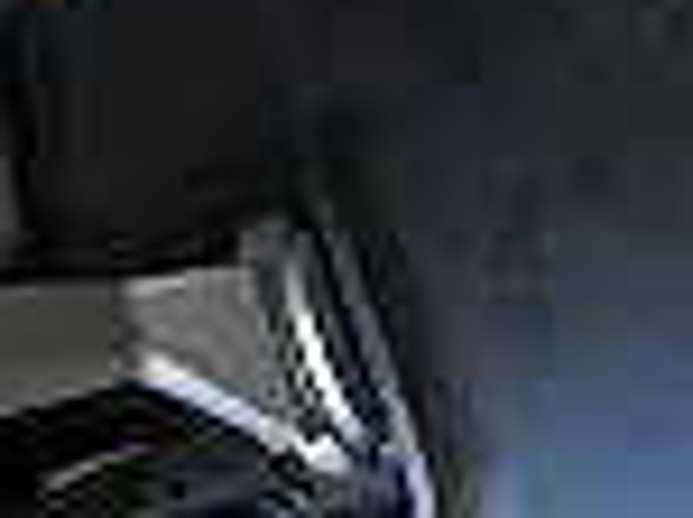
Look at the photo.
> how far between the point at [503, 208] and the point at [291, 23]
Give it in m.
0.158 m.
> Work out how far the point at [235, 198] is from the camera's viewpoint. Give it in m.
0.468 m.
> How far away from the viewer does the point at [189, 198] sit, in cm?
47.7 cm.
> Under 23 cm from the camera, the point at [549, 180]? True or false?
False.
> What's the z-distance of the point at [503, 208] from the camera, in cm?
39.9 cm.
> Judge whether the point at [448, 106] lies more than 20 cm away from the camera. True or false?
True.
